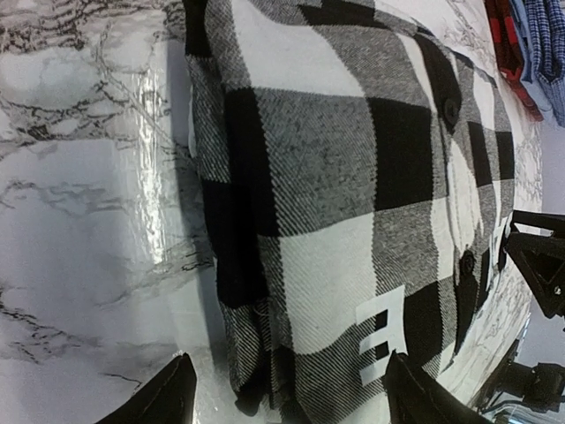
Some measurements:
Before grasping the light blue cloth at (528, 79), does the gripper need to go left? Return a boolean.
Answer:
False
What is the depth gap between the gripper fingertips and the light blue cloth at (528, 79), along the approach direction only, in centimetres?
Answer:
23.4 cm
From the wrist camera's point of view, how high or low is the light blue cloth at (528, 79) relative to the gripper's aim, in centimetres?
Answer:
Up: 13.3 cm
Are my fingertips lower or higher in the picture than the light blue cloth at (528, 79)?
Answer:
Lower
